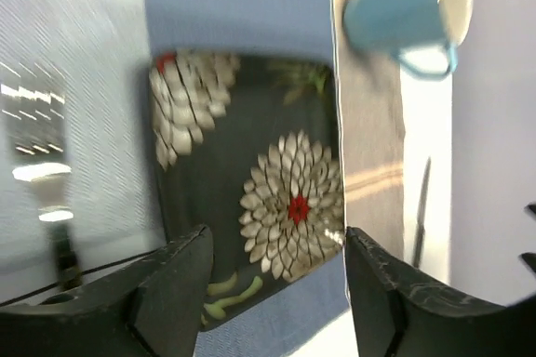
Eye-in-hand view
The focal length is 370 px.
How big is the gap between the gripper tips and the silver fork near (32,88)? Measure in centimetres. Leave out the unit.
15.3
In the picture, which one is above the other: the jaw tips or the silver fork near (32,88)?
the silver fork near (32,88)
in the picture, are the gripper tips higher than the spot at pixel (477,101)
no
